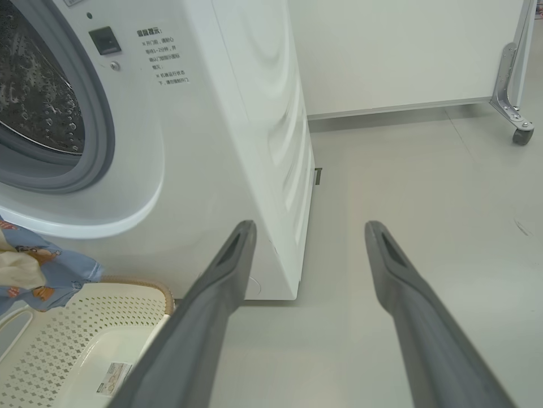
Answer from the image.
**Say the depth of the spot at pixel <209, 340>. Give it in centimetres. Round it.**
It's about 7 cm away.

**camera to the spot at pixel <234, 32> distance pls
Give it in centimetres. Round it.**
The camera is 31 cm from the spot at pixel <234, 32>.

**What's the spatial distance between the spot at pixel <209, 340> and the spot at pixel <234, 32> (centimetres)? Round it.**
approx 33 cm

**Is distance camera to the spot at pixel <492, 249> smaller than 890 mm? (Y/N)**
Y.

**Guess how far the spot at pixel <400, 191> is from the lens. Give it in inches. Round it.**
Somewhere near 29 in.

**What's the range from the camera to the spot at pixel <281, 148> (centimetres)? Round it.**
The spot at pixel <281, 148> sits about 49 cm away.

